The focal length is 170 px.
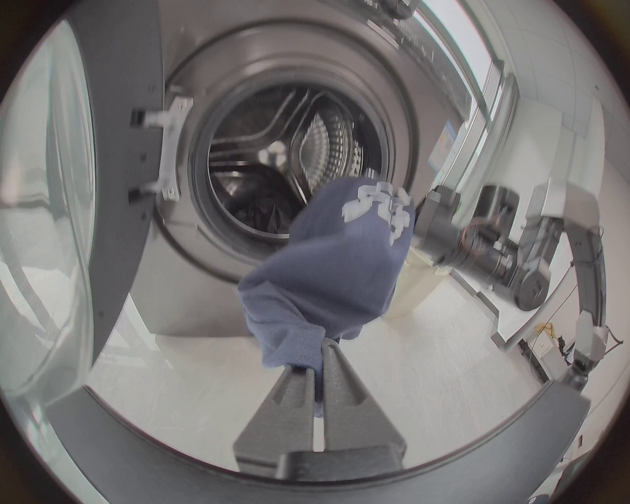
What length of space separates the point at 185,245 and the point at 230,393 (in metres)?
0.361

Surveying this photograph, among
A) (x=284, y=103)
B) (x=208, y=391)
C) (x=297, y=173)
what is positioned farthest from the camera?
(x=297, y=173)

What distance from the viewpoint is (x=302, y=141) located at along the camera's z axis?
444 mm

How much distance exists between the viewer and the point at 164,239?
0.665 ft

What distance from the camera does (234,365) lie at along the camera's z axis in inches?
14.59

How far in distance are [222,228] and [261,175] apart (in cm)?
28.9

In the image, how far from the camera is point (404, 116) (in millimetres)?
219

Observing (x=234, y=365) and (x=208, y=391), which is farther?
(x=234, y=365)

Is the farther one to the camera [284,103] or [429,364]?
[429,364]

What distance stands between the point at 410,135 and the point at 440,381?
3.004 ft

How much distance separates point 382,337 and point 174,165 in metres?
0.832

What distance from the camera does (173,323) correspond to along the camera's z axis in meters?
0.311

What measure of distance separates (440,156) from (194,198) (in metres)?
0.467

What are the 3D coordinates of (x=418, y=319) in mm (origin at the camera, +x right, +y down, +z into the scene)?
(602, 400, 853)

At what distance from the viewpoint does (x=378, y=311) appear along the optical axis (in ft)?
0.369

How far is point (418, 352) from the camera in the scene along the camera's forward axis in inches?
25.13

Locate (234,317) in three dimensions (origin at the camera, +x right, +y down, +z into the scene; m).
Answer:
(-0.193, 0.162, 0.370)

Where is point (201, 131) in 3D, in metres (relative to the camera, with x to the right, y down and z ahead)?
(-0.133, -0.140, 0.150)

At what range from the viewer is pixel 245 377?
35.7 cm

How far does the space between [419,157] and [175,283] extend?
0.522m

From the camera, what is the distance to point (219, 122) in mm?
152

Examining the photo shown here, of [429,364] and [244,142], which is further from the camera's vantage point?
[429,364]

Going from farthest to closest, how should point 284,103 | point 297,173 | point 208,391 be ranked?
point 297,173
point 284,103
point 208,391
